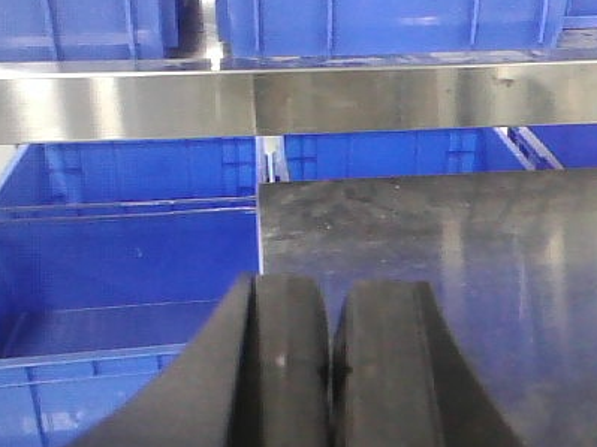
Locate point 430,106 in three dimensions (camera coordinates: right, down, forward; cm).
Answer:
(11.2, -9.9, 61.9)

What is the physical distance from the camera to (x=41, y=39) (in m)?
0.62

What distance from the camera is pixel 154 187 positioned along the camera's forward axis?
58.23 inches

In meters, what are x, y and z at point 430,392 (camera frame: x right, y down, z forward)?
(0.015, 0.020, 0.089)

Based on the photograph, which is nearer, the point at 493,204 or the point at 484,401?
the point at 484,401

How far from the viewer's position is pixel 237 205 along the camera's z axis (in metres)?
1.15

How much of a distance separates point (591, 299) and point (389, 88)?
9.18 inches

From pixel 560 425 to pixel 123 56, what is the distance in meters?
0.45

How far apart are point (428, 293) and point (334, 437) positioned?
0.03 metres

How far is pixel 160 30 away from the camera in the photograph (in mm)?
628

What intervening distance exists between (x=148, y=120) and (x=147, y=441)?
55.7 centimetres

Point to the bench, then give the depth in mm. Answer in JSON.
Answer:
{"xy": [569, 290], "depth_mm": 498}

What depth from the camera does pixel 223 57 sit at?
643mm

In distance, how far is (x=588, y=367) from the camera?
43.3 cm

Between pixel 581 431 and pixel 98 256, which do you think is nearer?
pixel 581 431

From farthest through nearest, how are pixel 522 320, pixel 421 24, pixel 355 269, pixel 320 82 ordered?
1. pixel 421 24
2. pixel 320 82
3. pixel 355 269
4. pixel 522 320

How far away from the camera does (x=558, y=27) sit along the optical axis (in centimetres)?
67.0

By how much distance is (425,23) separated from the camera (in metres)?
0.66
